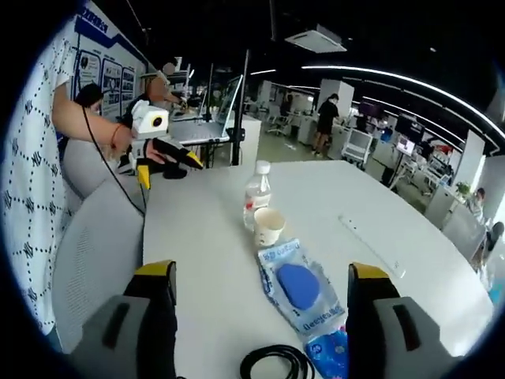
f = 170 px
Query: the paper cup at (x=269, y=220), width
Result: 6.1 centimetres
